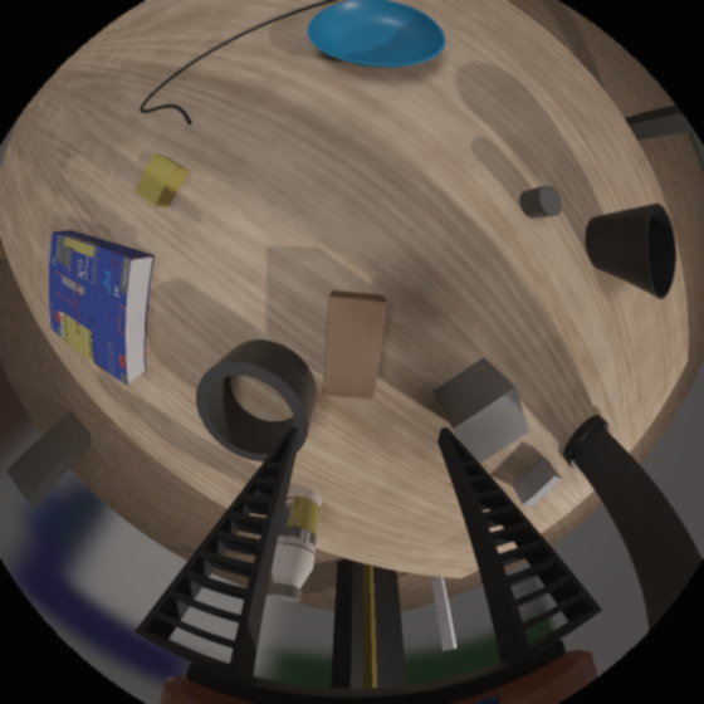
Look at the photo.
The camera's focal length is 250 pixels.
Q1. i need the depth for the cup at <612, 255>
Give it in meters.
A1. 0.129 m

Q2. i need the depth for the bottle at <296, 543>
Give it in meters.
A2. 0.204 m

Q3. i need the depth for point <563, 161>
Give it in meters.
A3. 0.135 m

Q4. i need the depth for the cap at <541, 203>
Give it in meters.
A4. 0.132 m

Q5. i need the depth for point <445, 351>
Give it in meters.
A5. 0.210 m

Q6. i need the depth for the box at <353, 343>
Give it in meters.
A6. 0.177 m

